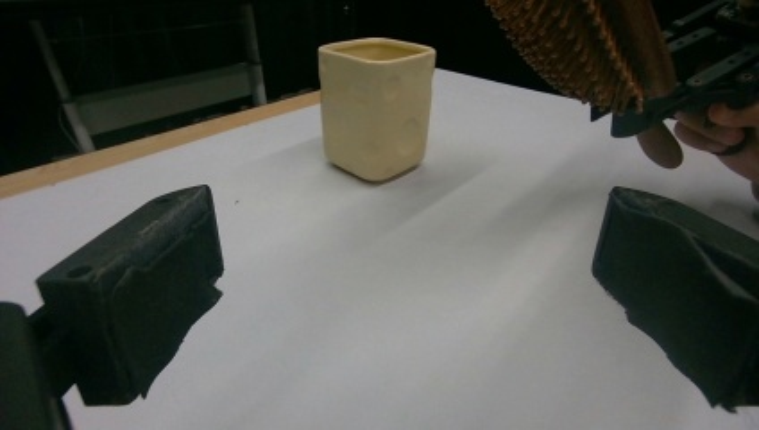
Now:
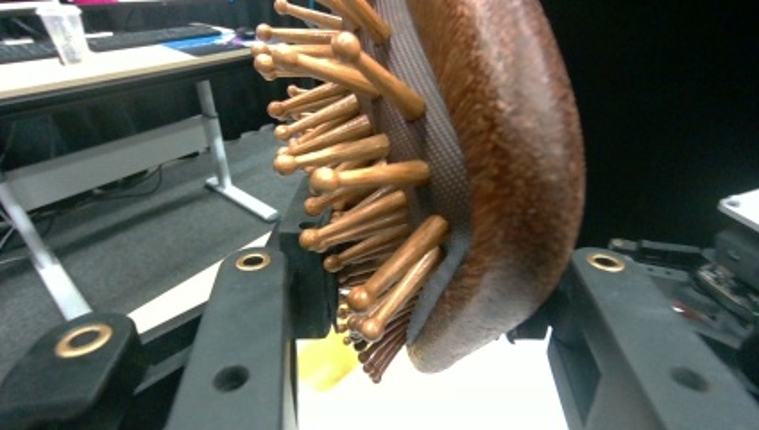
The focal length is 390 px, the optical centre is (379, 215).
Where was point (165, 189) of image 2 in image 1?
hidden
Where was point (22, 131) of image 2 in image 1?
[86, 69]
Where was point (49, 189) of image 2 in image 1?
[108, 117]
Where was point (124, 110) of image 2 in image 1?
[174, 57]
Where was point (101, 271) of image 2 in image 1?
hidden
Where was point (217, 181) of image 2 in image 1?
hidden
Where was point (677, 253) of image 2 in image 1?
out of view
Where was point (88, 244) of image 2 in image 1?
hidden
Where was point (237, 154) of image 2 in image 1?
hidden
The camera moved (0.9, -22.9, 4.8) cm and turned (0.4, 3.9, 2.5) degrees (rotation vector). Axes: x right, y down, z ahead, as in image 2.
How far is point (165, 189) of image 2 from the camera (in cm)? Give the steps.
Same point in image 1: hidden, so can't triangulate
Estimated depth ≈ 196.4 cm
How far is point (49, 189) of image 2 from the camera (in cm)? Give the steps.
Same point in image 1: (108, 117)
Lens distortion: small
With the camera's turn undone = (108, 117) rotated by (-0.4, -3.9, -2.5) degrees = (63, 128)
Disparity in y = 128 − 189 = -61 px
Pixels from centre = 128 − 215 = -87 px
Depth = (focal length × move down − pixels from centre × move ahead) ÷ disparity = (390 × (-22.9) − (-87) × 4.8) ÷ (-61) = (-8931 − (-417.6)) ÷ (-61) = -8513.4 ÷ (-61) = 139.6 cm
